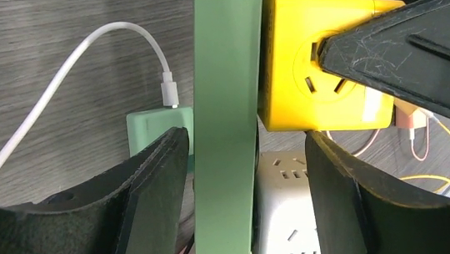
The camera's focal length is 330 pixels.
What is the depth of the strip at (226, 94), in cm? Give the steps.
Physical span ≈ 2.7 cm
Edges: (193, 94), (257, 94)
Apparent span = 257 − 193 = 64 px
Depth = focal length × physical span ÷ apparent span = 330 × 2.7 ÷ 64 = 13.9 cm
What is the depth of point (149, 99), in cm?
22.8
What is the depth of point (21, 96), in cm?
18.2
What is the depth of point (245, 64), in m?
0.136
